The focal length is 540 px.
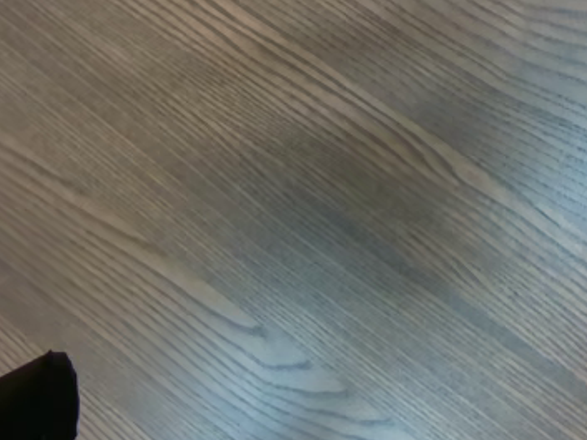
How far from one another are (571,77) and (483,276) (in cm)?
12.3

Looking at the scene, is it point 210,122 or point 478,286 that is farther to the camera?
point 210,122

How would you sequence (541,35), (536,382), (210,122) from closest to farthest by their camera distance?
(541,35)
(536,382)
(210,122)

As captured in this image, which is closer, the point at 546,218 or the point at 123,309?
the point at 546,218

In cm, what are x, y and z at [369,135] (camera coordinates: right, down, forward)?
(4.6, -5.1, 31.9)

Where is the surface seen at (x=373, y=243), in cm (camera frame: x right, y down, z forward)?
(4.9, 1.4, 32.8)

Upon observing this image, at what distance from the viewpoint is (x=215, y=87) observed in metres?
0.345

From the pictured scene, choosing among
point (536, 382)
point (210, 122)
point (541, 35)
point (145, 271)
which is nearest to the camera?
point (541, 35)

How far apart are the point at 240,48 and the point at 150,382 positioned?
9.28 inches

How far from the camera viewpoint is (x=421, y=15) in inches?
11.79

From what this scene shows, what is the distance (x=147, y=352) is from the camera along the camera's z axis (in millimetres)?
390

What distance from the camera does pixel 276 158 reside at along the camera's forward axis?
33.9 centimetres

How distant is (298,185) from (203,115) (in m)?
0.077

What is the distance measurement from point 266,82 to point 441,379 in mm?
212

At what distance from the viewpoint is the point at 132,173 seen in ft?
1.221

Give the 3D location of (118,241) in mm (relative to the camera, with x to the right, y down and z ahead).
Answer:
(-118, 14, 383)

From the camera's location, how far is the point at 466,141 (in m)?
0.302

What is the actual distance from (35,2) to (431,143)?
11.15 inches

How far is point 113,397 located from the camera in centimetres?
40.4

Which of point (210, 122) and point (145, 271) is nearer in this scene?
point (210, 122)

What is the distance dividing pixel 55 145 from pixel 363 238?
223 millimetres

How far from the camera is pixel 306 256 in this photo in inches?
13.50

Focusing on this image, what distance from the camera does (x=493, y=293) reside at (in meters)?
0.311
